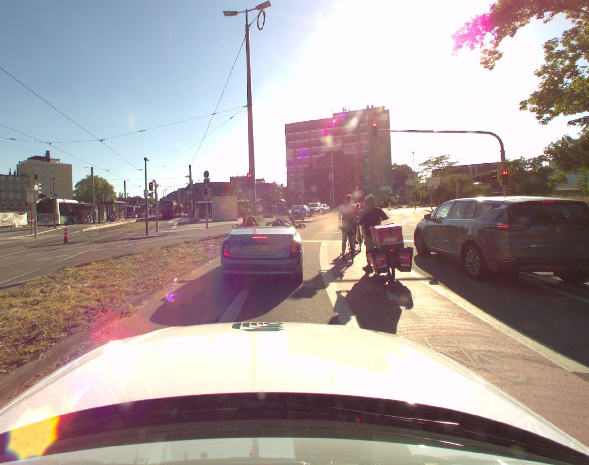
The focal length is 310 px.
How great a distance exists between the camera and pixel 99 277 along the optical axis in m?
6.10

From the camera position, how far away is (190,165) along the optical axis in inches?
1470

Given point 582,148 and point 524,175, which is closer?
point 582,148

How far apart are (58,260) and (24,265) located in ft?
3.13

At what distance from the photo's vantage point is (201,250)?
9.74m

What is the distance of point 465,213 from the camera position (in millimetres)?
7353

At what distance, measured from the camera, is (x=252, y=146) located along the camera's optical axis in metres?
16.1

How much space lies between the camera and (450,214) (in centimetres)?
806

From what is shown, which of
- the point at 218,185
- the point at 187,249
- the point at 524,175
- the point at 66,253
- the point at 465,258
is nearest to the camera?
the point at 465,258

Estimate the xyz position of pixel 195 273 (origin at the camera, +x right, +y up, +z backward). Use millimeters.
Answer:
(-2357, -921, -7075)

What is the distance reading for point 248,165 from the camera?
53.0 feet

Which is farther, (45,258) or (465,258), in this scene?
(45,258)

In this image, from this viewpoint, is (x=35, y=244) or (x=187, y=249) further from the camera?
(x=35, y=244)

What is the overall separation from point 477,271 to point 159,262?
7.01m

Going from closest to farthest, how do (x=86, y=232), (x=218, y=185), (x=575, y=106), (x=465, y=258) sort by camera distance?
(x=465, y=258)
(x=575, y=106)
(x=86, y=232)
(x=218, y=185)

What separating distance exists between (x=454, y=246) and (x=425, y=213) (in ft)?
5.41

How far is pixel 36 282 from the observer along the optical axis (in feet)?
18.3

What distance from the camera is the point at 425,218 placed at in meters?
8.93

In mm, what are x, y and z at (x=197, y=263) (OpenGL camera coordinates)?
(-2534, -766, -7721)

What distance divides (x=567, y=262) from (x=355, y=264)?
389 centimetres

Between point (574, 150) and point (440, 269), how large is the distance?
1357 centimetres

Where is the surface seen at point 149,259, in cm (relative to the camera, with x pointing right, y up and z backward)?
(-396, -73, -801)

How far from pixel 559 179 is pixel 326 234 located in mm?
91598
